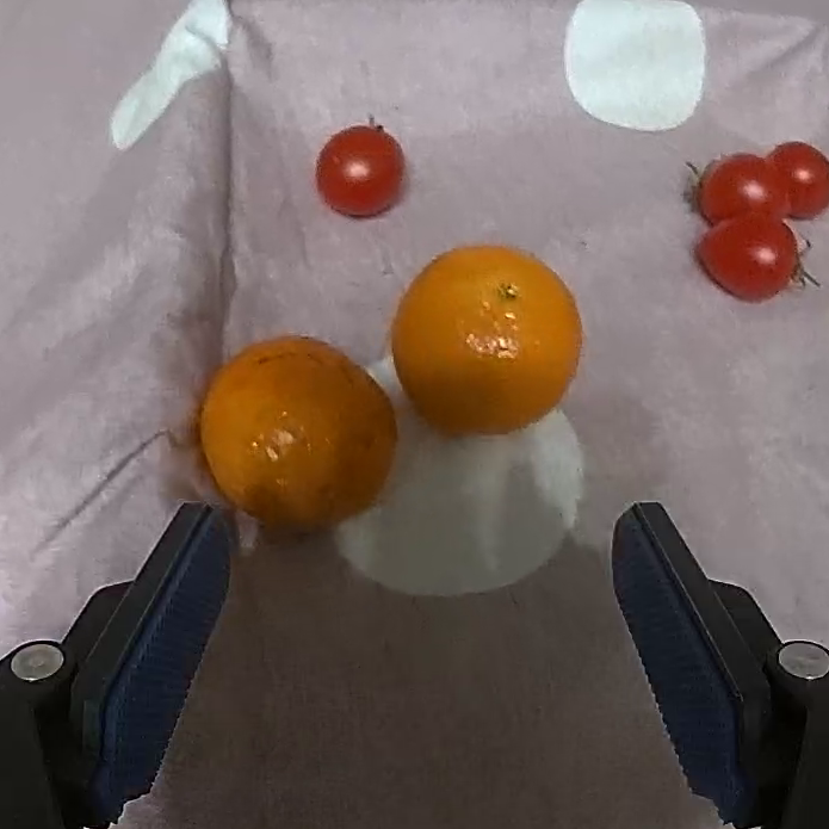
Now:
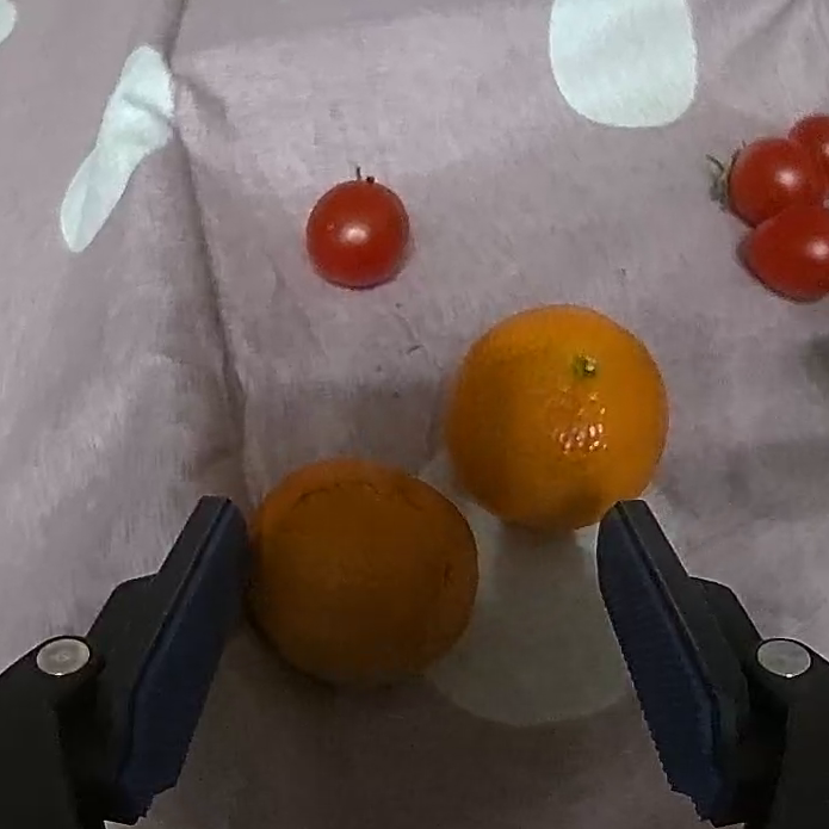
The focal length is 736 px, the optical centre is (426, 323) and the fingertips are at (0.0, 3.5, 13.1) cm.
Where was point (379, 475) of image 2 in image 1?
[327, 353]
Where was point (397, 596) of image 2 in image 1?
[322, 457]
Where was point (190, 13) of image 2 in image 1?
out of view
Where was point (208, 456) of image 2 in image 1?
[194, 315]
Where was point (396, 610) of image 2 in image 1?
[319, 468]
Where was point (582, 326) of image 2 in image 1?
[518, 263]
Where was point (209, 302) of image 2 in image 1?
[222, 202]
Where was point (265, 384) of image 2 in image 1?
[255, 278]
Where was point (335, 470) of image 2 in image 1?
[293, 343]
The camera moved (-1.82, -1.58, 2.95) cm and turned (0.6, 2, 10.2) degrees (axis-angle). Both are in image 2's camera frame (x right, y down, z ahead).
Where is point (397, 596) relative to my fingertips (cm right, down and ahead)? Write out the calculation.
Same point in image 1: (322, 457)
Lens distortion: too large to triangulate
Estimated depth ≈ 11.5 cm
Right of the camera ≈ -0.5 cm
Down from the camera ≈ 4.5 cm
Offset = (right, down, depth) - fingertips = (-0.5, 4.5, 11.5) - (0.0, 3.5, 13.1) = (-0.5, 1.0, -1.6) cm
Would closing now pinch that exact spot? yes
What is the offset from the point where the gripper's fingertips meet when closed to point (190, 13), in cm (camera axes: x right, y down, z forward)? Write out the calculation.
Same point in image 1: out of view, so can't triangulate
Estimated depth ≈ 27.9 cm
Right of the camera ≈ -10.0 cm
Down from the camera ≈ -13.0 cm
Offset = (right, down, depth) - fingertips = (-10.0, -13.0, 27.9) - (0.0, 3.5, 13.1) = (-10.0, -16.5, 14.8) cm
Would closing now pinch that exact spot? no
